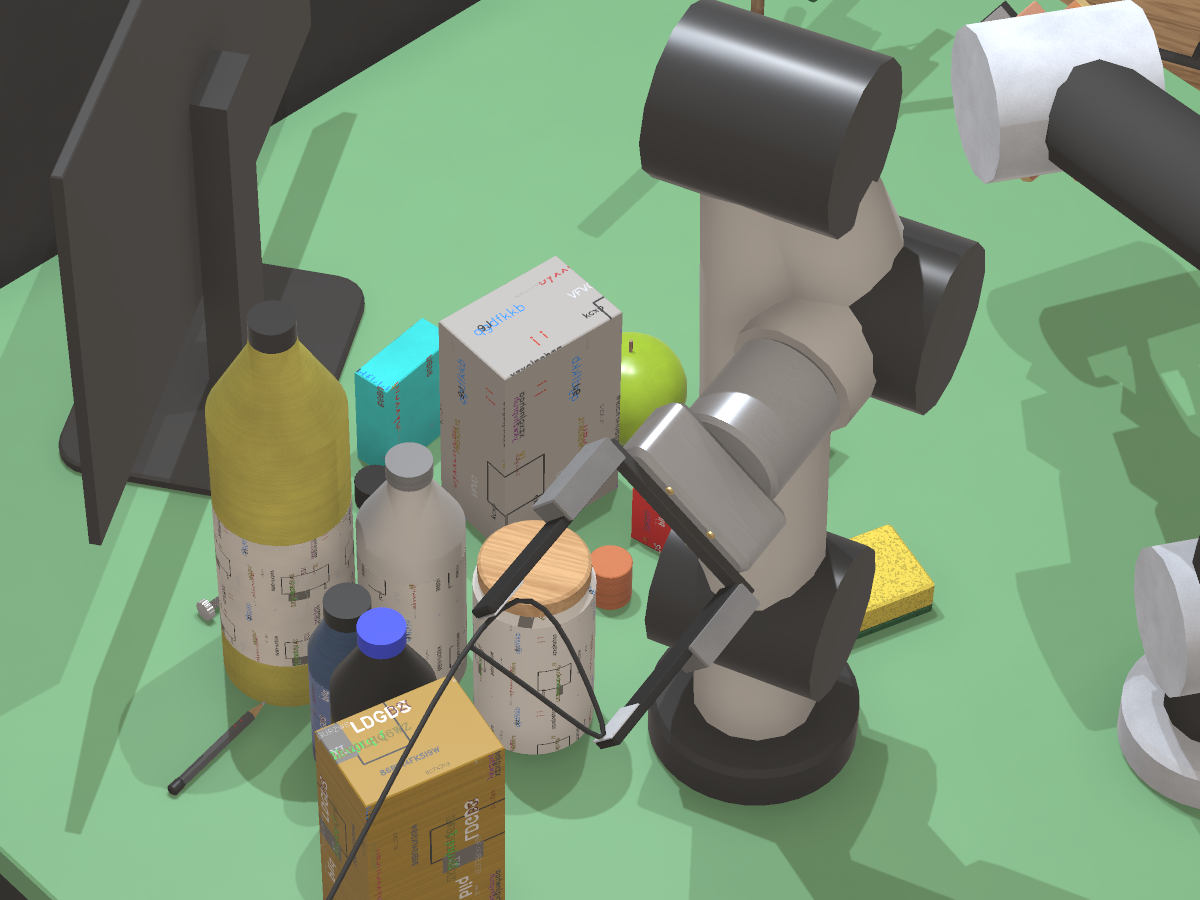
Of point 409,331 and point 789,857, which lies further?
point 409,331

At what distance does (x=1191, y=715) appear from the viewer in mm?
2672

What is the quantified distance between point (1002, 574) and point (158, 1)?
0.685 meters

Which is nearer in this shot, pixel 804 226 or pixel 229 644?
pixel 804 226

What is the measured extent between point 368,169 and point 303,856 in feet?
2.075

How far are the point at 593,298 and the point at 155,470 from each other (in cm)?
33.5

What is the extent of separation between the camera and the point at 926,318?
92.36 inches

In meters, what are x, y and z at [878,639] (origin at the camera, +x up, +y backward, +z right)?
(-0.125, -2.786, 0.183)

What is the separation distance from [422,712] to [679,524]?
0.269m

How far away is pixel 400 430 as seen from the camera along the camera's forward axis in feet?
9.375

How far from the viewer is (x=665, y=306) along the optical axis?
9.831 ft

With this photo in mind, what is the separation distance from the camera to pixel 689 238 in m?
3.044

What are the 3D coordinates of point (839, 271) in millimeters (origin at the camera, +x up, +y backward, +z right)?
(99, -2342, 132)

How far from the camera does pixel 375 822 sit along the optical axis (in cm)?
247.7

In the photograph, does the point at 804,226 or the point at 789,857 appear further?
the point at 789,857

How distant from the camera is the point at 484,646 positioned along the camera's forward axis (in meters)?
2.653

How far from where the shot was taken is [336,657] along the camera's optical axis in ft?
8.594
